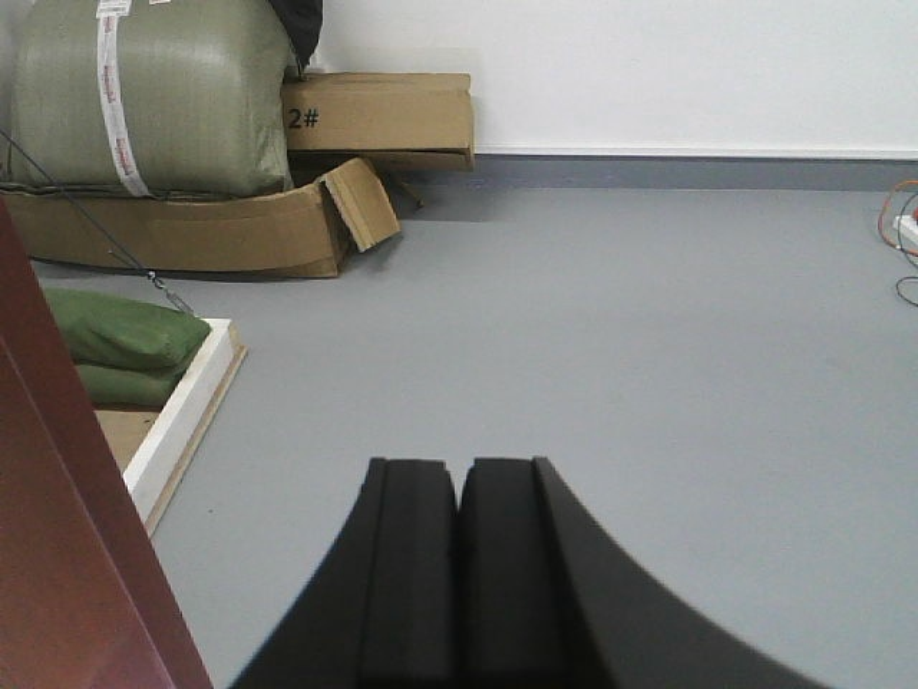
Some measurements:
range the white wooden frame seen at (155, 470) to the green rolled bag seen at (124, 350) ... 10 inches
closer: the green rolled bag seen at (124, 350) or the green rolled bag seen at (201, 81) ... The green rolled bag seen at (124, 350)
